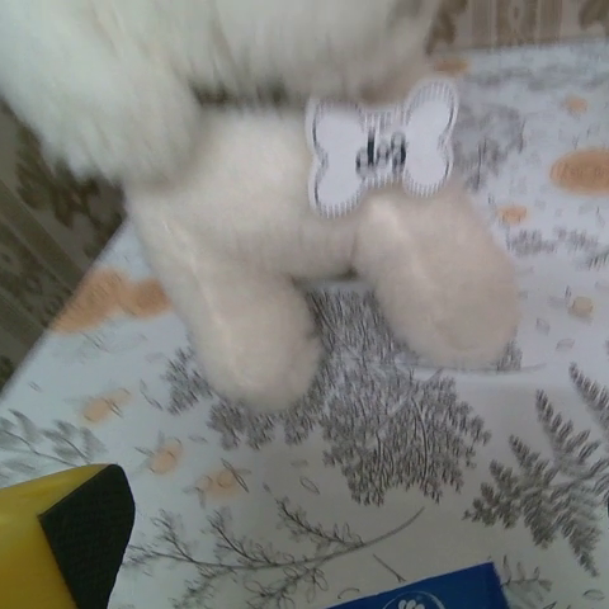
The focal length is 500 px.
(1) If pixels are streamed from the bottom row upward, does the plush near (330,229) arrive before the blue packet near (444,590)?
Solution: No.
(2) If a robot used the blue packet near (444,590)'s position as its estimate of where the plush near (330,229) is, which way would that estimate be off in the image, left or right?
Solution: Right.
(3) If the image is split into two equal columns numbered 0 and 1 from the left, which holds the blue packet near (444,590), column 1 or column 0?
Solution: Column 1.
